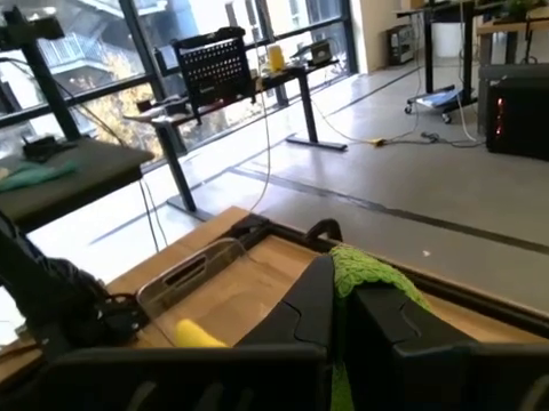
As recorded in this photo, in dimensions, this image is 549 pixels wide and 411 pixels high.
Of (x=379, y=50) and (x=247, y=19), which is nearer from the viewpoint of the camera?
(x=247, y=19)

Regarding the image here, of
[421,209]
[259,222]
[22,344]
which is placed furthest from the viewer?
[421,209]

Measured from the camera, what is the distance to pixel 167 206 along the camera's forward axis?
317.9cm

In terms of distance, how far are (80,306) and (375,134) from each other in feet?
11.601

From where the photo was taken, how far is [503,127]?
2849 millimetres

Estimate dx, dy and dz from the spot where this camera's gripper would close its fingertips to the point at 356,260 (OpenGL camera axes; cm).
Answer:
(0.4, 0.4, 1.1)

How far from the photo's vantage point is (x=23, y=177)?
91.1 cm

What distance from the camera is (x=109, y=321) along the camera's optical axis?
1.967 ft

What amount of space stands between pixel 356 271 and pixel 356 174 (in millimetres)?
3108

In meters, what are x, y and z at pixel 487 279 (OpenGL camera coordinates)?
(1.082, -0.374, -1.805)

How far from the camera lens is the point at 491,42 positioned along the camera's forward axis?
3171 millimetres

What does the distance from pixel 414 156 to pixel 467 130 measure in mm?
646

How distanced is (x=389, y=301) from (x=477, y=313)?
1.678ft

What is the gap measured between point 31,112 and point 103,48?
3.182ft

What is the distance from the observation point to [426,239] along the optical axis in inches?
86.06

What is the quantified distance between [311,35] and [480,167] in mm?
3104

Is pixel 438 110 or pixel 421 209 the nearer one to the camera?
pixel 421 209

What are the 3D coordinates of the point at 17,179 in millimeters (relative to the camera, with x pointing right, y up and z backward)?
(-601, 60, -904)

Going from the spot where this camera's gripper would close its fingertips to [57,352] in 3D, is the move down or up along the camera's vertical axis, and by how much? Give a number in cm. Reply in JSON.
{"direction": "down", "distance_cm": 19.5}

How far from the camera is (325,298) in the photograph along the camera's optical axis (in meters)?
0.075

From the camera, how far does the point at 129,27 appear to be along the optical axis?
373.0 cm

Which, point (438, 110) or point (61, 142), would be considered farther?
point (438, 110)

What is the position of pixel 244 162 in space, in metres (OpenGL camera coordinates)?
(-0.298, 0.433, -3.787)

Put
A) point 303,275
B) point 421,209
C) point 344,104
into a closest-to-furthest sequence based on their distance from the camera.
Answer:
1. point 303,275
2. point 421,209
3. point 344,104

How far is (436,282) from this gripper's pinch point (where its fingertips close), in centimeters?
49.8

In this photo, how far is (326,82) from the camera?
5.355m

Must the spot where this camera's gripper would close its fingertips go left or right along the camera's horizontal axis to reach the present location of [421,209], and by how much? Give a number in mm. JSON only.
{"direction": "right", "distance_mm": 979}
